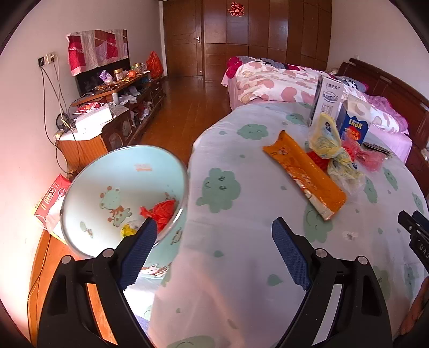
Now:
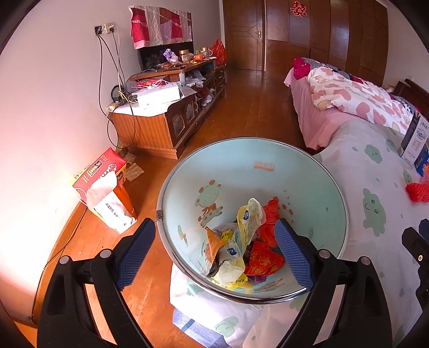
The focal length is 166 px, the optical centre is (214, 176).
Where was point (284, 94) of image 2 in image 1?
[224, 95]
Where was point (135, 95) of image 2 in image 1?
[75, 121]
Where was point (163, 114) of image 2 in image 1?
[100, 136]
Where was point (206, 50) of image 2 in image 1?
[139, 66]
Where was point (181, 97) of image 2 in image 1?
[113, 117]
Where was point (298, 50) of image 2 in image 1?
[236, 50]
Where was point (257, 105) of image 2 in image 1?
[195, 110]
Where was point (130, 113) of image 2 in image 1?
[73, 139]
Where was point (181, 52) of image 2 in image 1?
[115, 72]
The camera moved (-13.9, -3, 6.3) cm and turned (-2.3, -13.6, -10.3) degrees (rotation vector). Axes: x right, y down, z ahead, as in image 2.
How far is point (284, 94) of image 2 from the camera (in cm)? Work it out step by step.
In image 1: (224, 95)
Lens distortion: too large to triangulate
Estimated depth ≈ 201.1 cm
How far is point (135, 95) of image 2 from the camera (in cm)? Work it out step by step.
In image 1: (75, 121)
Lens distortion: too large to triangulate
Estimated depth ≈ 90.9 cm
